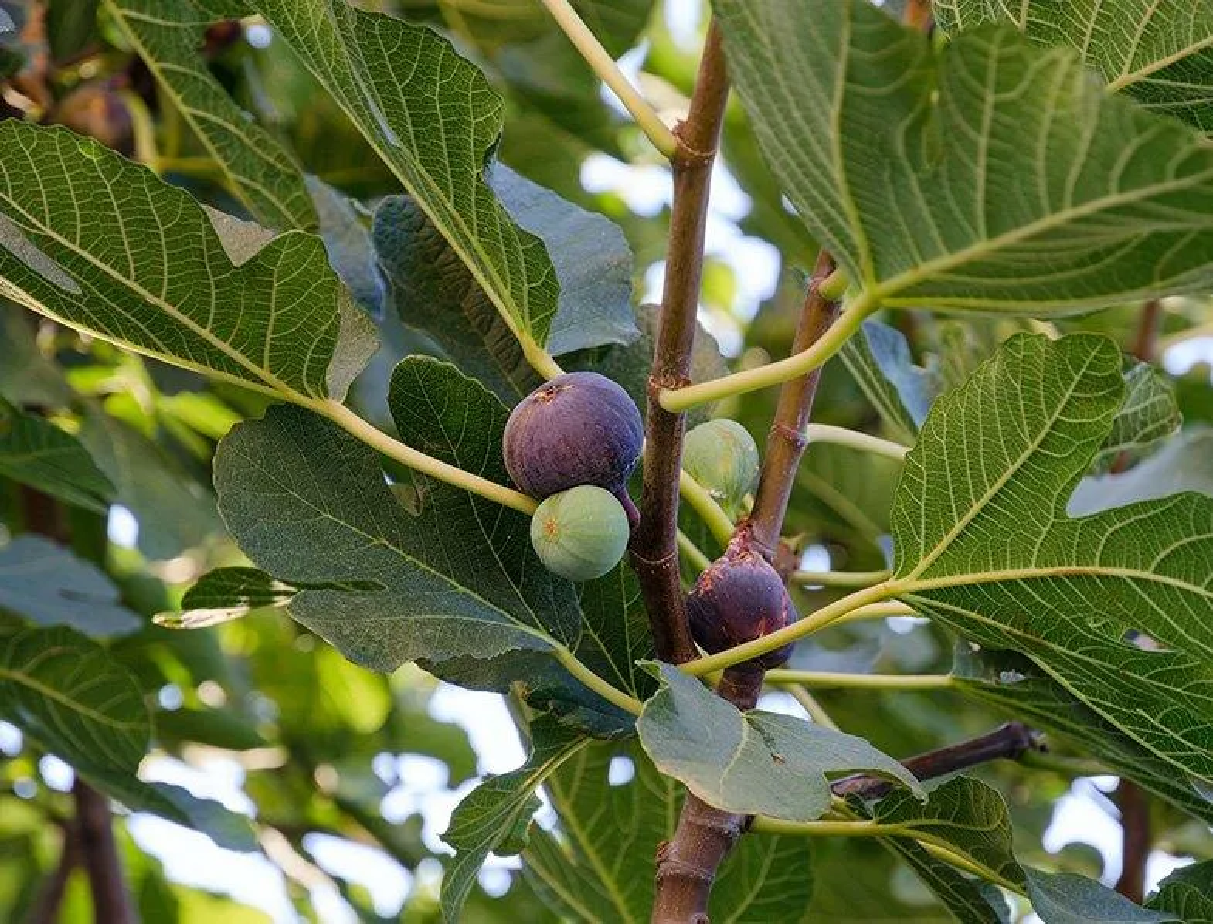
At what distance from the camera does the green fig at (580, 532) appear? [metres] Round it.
I'd say 0.73 meters.
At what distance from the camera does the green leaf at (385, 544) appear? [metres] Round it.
I'd say 0.79 meters.
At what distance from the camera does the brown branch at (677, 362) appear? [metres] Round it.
I'd say 0.73 meters.
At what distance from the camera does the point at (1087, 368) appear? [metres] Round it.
I'd say 0.72 meters.
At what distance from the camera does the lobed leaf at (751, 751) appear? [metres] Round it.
I'd say 0.72 meters.
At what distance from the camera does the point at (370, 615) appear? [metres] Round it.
I'd say 0.77 meters.
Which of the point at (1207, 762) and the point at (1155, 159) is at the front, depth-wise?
The point at (1155, 159) is closest.
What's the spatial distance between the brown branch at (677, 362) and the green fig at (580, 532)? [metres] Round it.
They're about 0.06 meters apart.
